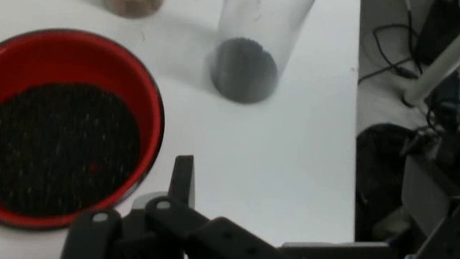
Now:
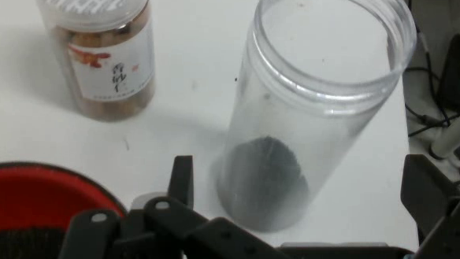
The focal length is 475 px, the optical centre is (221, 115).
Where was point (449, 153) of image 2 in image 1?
[419, 101]
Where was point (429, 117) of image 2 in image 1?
[405, 69]
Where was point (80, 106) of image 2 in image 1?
[108, 4]
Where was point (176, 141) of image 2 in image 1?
[180, 37]
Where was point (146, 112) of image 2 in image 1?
[158, 14]
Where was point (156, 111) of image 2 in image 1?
[165, 14]
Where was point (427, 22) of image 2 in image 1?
out of view
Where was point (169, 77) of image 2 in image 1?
out of view
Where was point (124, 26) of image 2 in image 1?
out of view
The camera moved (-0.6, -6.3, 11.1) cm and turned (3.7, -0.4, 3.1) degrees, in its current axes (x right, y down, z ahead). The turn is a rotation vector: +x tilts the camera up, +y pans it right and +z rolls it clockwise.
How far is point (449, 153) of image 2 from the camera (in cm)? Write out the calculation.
Same point in image 1: (419, 101)
Lens distortion: small
Corrected for the turn = (419, 101) rotated by (-3.7, 0.4, -3.1) degrees = (423, 121)
Shift in y = 121 - 153 = -32 px
Pixels from centre = 121 - 115 = 6 px
Depth = (focal length · move down - pixels from centre · move ahead) / shift = (475 · (-6.3) - 6 · 11.1) / (-32) = (-2992.5 - 66.6) / (-32) = -3059.1 / (-32) = 95.6 cm
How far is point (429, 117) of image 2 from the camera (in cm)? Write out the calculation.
Same point in image 1: (405, 69)
Lens distortion: small
Corrected for the turn = (405, 69) rotated by (-3.7, 0.4, -3.1) degrees = (406, 90)
Shift in y = 90 - 117 = -27 px
Pixels from centre = 90 - 115 = -25 px
Depth = (focal length · move down - pixels from centre · move ahead) / shift = (475 · (-6.3) - (-25) · 11.1) / (-27) = (-2992.5 - (-277.5)) / (-27) = -2715 / (-27) = 100.6 cm
